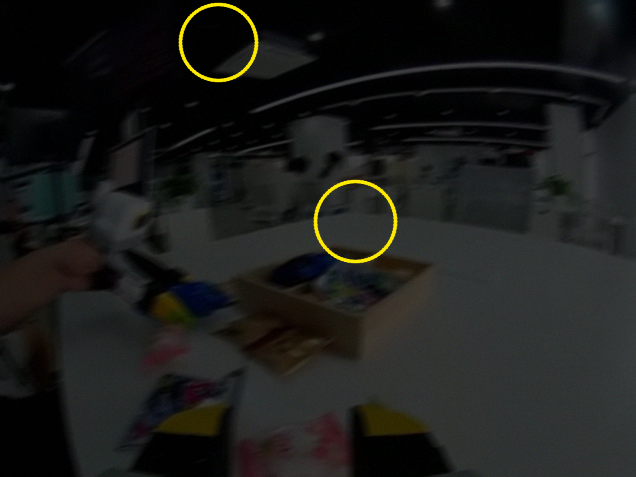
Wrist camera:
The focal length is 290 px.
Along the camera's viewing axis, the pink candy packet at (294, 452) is 13 cm out.
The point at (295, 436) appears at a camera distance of 14 cm.
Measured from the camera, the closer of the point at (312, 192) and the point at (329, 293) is the point at (329, 293).
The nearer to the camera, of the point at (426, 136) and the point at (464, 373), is the point at (464, 373).
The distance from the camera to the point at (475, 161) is 515 cm.
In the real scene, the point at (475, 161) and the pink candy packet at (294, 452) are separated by 621 cm, point to point.
